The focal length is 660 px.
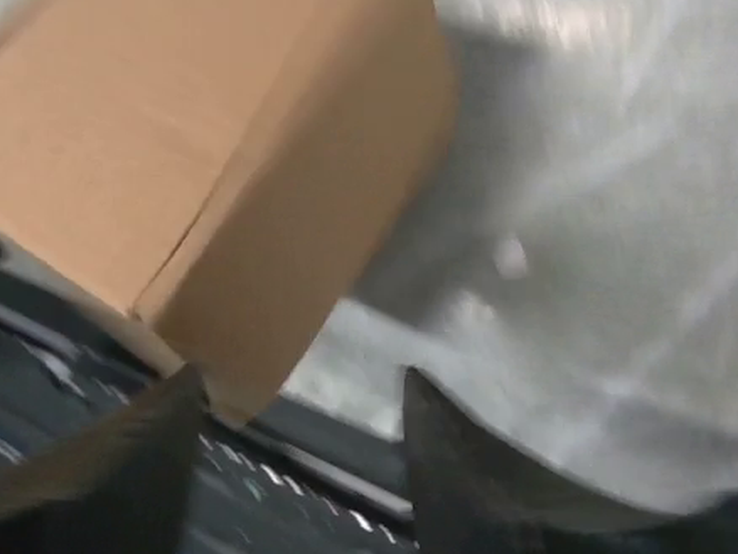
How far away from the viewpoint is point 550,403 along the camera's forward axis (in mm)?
201

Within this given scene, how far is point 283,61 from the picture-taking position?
135 mm

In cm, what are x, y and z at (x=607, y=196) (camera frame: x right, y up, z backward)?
(6.5, 2.2, -18.6)

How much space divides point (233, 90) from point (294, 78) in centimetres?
1.3

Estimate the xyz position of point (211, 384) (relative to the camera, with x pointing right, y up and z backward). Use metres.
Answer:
(-0.037, -0.025, -0.151)

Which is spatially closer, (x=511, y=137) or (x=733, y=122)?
(x=733, y=122)

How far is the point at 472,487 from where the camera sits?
3.19 inches

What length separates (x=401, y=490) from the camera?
0.233 m

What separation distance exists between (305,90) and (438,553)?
8.9cm

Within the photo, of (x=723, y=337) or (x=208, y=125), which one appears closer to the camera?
(x=208, y=125)

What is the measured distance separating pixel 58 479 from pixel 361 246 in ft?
0.356

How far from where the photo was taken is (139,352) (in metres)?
0.290

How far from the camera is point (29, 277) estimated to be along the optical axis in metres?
0.320

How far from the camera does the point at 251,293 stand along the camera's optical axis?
14.7cm

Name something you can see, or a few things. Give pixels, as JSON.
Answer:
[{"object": "box", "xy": [159, 122]}]

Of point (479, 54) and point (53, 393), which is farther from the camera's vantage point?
point (53, 393)

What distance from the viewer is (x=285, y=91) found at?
5.24 inches

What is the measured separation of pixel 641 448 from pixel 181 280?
0.138 metres
